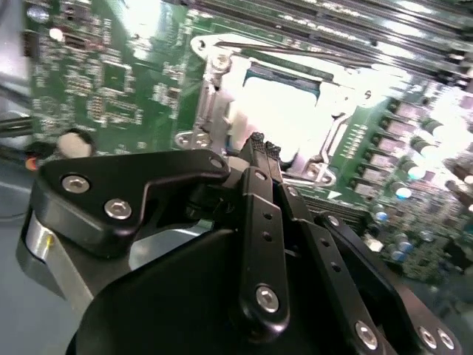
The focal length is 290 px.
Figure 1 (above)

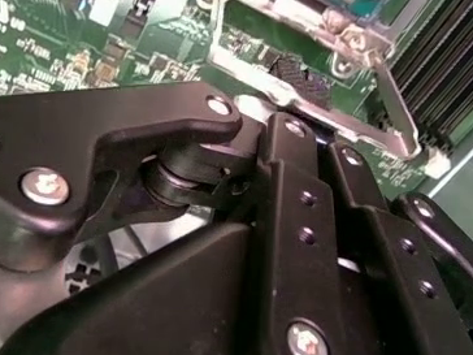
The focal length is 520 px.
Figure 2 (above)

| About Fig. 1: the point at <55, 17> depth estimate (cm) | 15.4 |
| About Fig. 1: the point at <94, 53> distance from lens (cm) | 16.1 |
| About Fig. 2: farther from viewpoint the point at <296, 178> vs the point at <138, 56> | point at <138, 56> |
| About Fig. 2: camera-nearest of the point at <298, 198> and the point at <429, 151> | point at <298, 198> |
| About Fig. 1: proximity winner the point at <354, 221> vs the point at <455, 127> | point at <455, 127> |
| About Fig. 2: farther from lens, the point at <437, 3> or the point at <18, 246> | point at <437, 3> |
